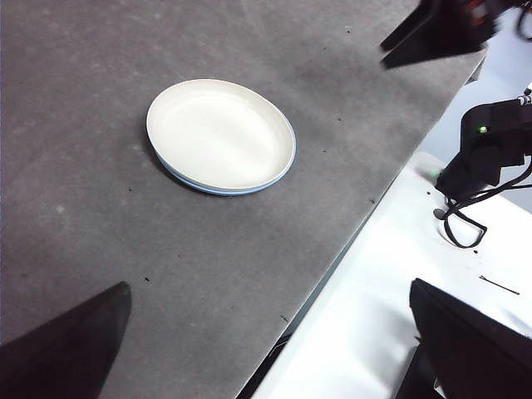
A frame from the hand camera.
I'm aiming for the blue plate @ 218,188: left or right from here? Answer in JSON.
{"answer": "left"}

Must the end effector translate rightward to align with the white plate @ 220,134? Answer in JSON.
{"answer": false}

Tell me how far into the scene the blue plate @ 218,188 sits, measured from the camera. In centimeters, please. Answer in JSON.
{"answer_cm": 48.1}

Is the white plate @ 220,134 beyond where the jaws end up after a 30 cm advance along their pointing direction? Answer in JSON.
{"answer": true}

